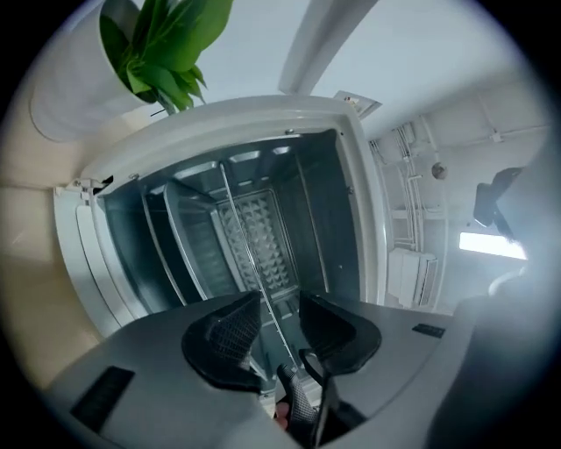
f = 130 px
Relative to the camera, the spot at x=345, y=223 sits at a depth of 0.139 m.
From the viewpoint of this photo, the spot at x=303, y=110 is 0.092 m away.
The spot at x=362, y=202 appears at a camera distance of 0.114 m.
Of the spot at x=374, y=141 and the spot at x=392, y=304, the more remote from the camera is the spot at x=392, y=304.
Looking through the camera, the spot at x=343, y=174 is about 0.120 m away.
